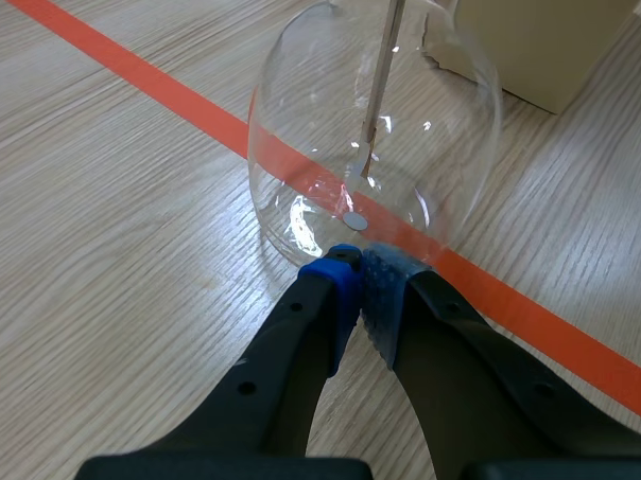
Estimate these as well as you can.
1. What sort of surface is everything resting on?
A light wood-grain surface
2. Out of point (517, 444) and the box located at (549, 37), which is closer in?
Point (517, 444) is in front.
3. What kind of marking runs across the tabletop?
A straight orange-red stripe runs diagonally across it.
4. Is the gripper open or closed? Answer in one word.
Closed
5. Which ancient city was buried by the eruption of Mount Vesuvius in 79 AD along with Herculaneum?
The Roman city of Pompeii was buried by that eruption.
